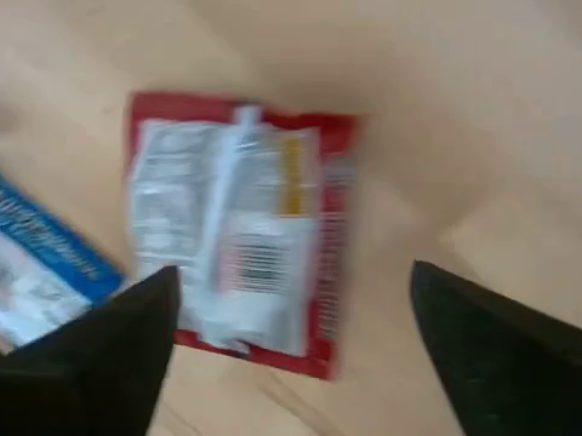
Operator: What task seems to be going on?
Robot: Picking up a packet
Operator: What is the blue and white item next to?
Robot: It is next to the red and silver packet.
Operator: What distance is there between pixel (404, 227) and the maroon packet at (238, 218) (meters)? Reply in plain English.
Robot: It's about 0.090 meters.
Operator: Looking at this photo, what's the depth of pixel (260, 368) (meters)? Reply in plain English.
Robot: 0.284 meters, roughly.
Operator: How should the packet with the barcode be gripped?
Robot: Grip it gently by its opposite edges so the wrapper and contents aren't crushed.
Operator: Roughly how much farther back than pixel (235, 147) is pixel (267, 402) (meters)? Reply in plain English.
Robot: My estimate is 0.093 meters.
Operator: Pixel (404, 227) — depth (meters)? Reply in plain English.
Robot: Estimated at 0.217 meters.
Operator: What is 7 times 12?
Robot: 84
